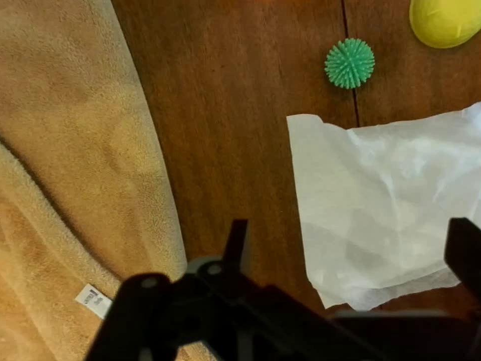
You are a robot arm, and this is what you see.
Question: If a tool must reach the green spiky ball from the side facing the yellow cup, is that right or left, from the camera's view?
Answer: Right

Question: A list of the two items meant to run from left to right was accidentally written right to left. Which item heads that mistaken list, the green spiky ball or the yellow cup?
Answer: The yellow cup

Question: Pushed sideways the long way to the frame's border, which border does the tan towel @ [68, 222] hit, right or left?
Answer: Right

